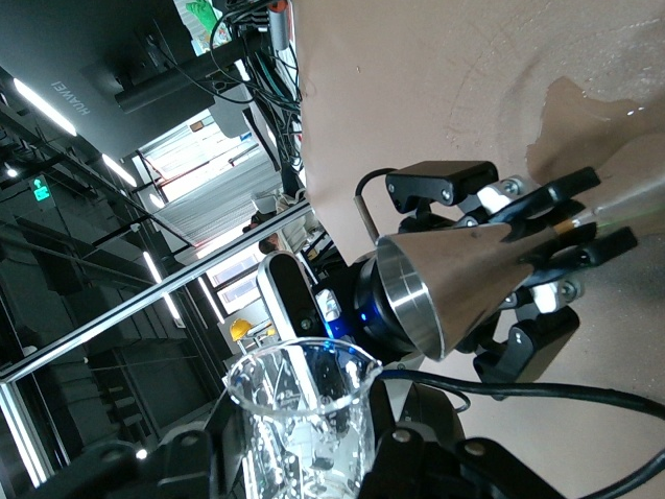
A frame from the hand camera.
Which is the more faraway one, the point at (639, 118) or the point at (512, 301)?
the point at (639, 118)
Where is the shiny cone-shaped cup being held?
Between black gripper fingers
How far do you reckon the jigger at (446, 280) is from the point at (427, 202)? Report lengths in cm. Roughly is fine.
11 cm
The jigger at (446, 280) — depth? Report lengths in cm. Roughly is fine.
13 cm
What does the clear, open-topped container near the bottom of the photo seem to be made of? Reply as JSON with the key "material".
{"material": "glass or clear plastic"}
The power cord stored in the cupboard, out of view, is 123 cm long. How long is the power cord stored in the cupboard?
123 cm
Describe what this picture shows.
A sideways view of an indoor workspace shows a black robot gripper holding a shiny metal jigger, with a clear cup close to the camera and a wet patch on the tan surface.
